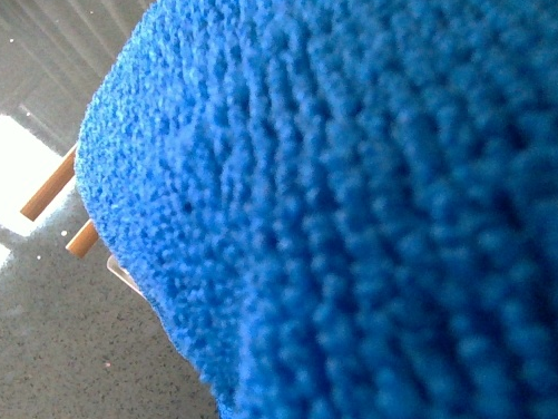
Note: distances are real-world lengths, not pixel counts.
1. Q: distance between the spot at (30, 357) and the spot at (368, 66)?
49 centimetres.
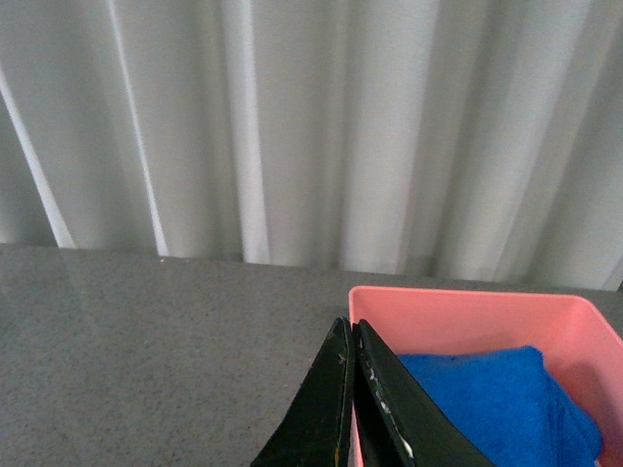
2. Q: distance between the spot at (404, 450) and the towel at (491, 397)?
34 centimetres.
